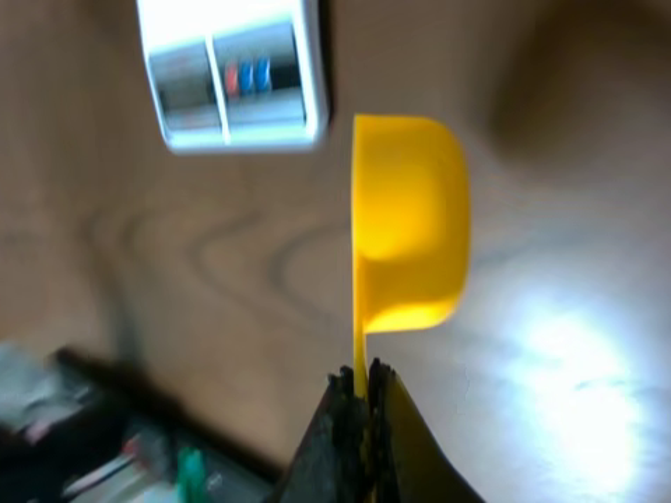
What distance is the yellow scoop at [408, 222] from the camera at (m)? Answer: That's 0.100 m.
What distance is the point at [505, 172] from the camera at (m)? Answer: That's 0.198 m.
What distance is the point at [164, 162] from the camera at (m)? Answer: That's 0.373 m.
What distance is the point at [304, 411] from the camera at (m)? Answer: That's 0.325 m.
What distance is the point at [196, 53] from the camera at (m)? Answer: That's 0.283 m.
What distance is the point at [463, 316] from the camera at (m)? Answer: That's 0.227 m.
